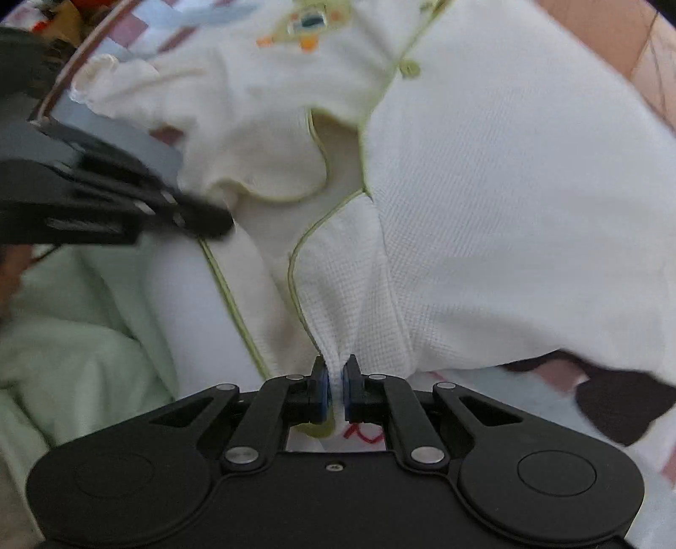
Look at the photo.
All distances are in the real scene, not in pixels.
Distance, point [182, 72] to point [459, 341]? Around 43.4 cm
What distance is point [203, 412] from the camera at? Around 7.3 cm
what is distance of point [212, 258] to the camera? Around 19.1 cm
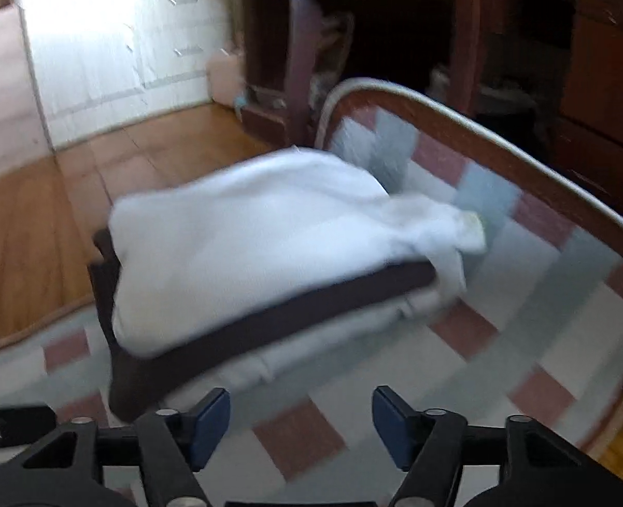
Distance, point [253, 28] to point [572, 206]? Around 97.3 cm
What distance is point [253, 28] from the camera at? Around 96.0 cm
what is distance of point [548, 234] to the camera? Around 35.7 cm
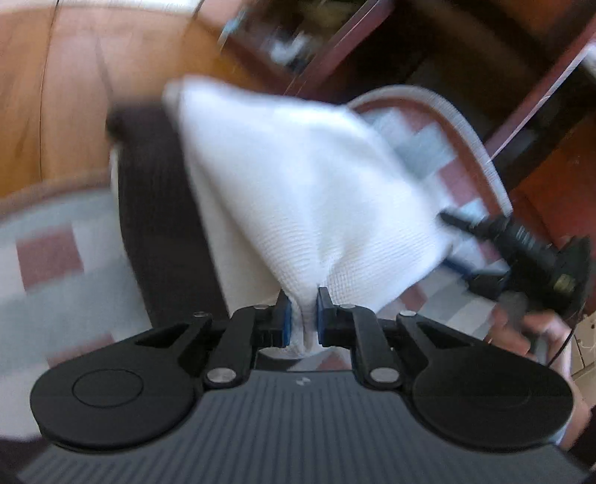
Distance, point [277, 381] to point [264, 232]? Around 9.0 cm
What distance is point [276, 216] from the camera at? Around 14.5 cm
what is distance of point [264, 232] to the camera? Around 14.2 cm
